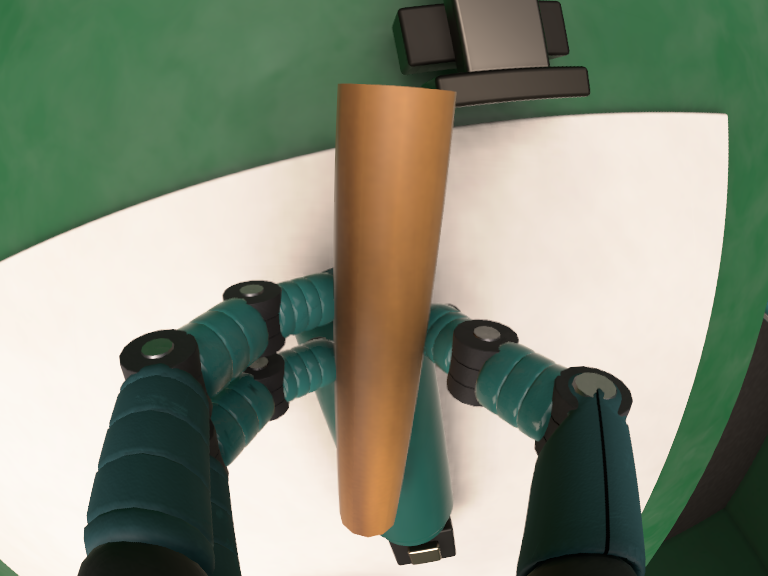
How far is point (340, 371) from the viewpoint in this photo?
0.116 metres

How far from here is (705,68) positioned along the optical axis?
165 mm

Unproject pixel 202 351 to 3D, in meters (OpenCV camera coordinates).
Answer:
(-0.038, 0.013, 0.077)

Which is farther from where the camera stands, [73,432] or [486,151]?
[73,432]

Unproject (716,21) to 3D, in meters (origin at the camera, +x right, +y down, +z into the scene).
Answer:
(0.217, -0.174, 0.150)

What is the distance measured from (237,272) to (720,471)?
9.522 feet

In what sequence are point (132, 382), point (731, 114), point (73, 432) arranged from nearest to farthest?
1. point (132, 382)
2. point (731, 114)
3. point (73, 432)

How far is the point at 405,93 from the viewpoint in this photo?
0.240 ft

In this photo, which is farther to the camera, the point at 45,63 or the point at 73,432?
the point at 73,432

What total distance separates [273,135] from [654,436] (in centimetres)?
37.3

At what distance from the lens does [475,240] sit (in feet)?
0.646

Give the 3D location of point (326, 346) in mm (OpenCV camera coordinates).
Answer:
(-18, 18, 122)

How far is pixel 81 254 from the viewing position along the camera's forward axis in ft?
0.604

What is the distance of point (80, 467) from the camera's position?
0.844ft

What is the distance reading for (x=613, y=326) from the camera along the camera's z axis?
0.739 ft

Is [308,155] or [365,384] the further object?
[308,155]

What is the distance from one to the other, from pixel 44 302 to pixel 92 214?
77 mm

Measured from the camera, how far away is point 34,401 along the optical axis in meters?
0.226

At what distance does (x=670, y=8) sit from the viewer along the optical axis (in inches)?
5.92

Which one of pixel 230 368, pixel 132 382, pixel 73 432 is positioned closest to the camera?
pixel 132 382

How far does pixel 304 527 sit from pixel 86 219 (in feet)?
0.936

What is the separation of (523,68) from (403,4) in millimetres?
78

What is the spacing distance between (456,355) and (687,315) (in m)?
0.235
